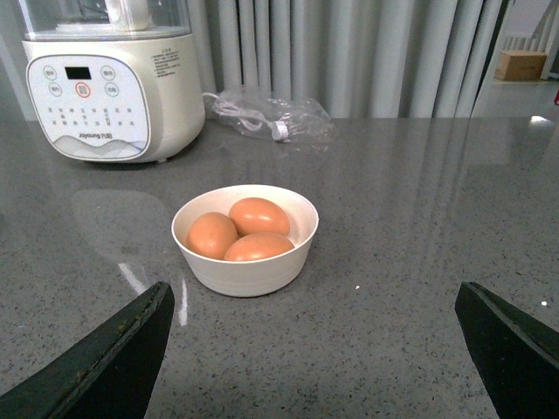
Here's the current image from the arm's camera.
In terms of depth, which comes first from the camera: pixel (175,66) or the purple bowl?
I can't tell, because I don't see any purple bowl.
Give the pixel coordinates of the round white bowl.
(245,271)
